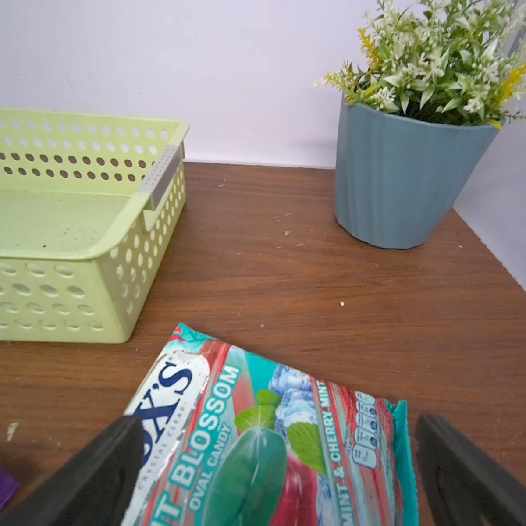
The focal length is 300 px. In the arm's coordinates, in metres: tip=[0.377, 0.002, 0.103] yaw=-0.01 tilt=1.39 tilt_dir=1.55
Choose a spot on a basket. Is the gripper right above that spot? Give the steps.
Basket: at (7, 216)
Where the gripper would land: (259, 505)
Error right in the image ≈ -0.274 m
Error up in the image ≈ 0.234 m
Image right, in the arm's axes = (cos(yaw), sin(yaw)) = (cos(-0.01), sin(-0.01)) = (1.000, -0.010)
Image up, in the arm's axes = (-sin(yaw), cos(yaw)) = (0.010, 1.000)
Move = error right · image right + error up · image up = -0.274 · (1.000, -0.010) + 0.234 · (0.010, 1.000) = (-0.272, 0.237) m
Goal = tip + move = (0.377, 0.002) + (-0.272, 0.237) = (0.105, 0.239) m
Length of the move = √((-0.272)² + 0.237²) = 0.361 m
Lined up (within 0.02 m)? 0.361 ≥ 0.02, so no
